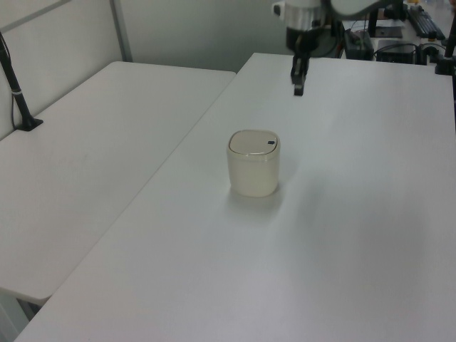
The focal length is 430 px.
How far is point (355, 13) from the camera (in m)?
0.798
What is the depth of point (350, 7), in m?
0.786
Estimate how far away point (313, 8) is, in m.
0.894
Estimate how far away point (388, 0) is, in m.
0.778
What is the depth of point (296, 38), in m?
0.949
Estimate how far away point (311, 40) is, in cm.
94.8
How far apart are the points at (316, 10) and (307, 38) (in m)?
0.063
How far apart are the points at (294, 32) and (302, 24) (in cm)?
3.2
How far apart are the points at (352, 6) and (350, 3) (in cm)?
0.6
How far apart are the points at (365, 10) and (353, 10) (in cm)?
2.4
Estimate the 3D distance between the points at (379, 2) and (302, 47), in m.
0.208
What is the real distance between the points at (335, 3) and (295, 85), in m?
0.285
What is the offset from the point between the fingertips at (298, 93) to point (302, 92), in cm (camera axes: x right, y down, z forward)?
0.7, 0.1, -1.3
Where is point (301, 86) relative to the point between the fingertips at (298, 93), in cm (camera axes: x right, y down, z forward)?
0.3, -1.3, -2.5
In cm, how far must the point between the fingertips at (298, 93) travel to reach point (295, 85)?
3.0
